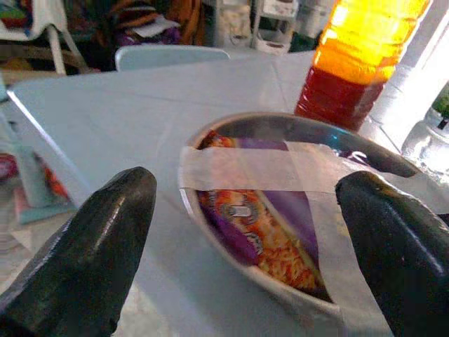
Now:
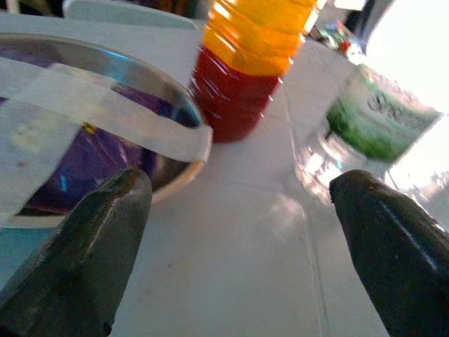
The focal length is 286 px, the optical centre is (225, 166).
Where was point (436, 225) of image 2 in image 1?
on the gripper
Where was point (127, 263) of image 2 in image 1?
on the gripper
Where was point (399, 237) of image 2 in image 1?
on the gripper
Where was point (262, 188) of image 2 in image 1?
hidden
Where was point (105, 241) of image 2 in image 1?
on the gripper
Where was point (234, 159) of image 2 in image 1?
hidden
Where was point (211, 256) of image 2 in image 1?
hidden
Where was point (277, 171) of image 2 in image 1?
hidden
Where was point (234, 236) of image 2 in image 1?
hidden
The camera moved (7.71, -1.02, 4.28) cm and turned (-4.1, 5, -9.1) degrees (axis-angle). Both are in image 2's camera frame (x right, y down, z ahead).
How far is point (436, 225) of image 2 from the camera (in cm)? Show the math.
In image 1: it moves with the camera, so can't triangulate
Depth by eye ≈ 6.3 cm
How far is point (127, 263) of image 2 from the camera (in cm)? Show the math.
In image 1: it moves with the camera, so can't triangulate
Depth by eye ≈ 7.7 cm
